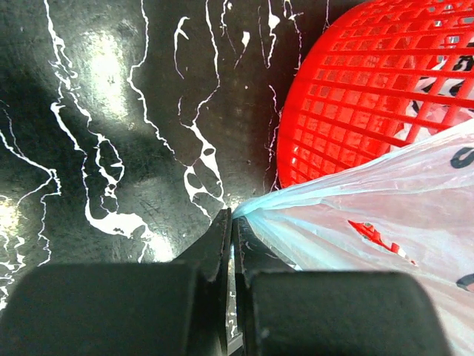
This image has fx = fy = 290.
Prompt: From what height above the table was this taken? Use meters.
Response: The camera is at 0.140 m.

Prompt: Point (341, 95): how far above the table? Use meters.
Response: Its height is 0.044 m.

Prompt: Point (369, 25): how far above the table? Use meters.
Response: Its height is 0.035 m.

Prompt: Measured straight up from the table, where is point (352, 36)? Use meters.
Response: Its height is 0.030 m.

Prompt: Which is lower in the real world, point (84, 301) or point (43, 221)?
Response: It's point (43, 221).

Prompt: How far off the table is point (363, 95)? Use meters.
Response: It's 0.056 m up.

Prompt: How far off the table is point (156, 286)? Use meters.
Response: It's 0.114 m up.

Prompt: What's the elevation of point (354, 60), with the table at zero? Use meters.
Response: It's 0.040 m up.

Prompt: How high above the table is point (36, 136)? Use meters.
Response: Its height is 0.000 m.

